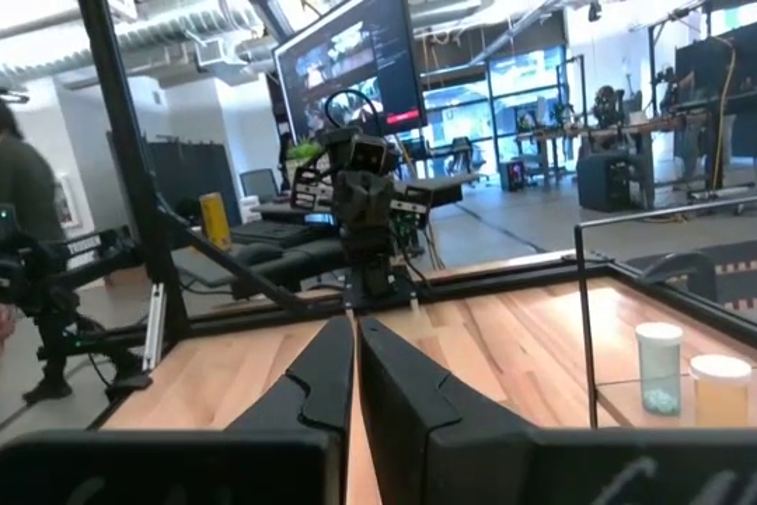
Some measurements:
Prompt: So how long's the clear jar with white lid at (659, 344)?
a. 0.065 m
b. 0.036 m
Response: a

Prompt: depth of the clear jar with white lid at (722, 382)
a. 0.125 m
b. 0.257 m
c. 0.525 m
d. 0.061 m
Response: b

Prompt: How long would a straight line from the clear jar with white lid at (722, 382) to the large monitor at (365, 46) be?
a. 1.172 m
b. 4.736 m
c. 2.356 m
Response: a

